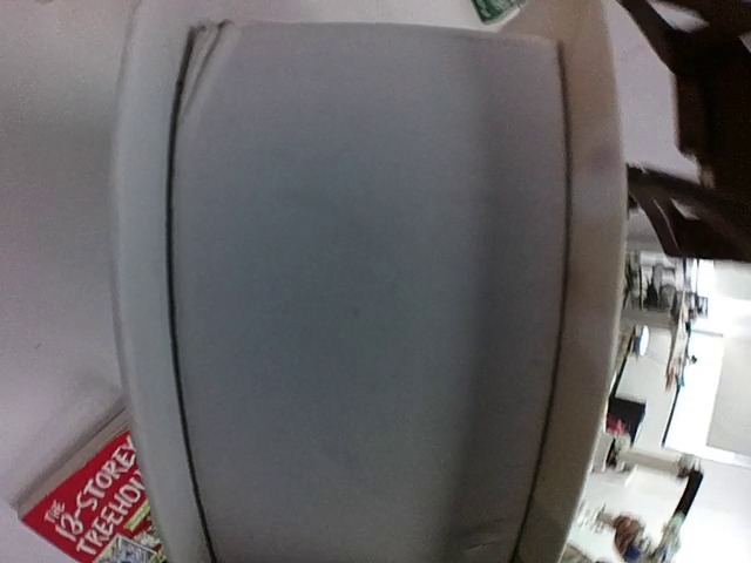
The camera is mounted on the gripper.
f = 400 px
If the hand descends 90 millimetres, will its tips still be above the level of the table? Yes.
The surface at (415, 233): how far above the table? 222 millimetres.
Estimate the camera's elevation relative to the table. 261 millimetres.
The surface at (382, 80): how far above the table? 220 millimetres.
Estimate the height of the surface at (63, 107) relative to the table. 0 millimetres.
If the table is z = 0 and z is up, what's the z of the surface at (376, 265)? 219 millimetres.
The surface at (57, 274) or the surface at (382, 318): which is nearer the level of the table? The surface at (57, 274).
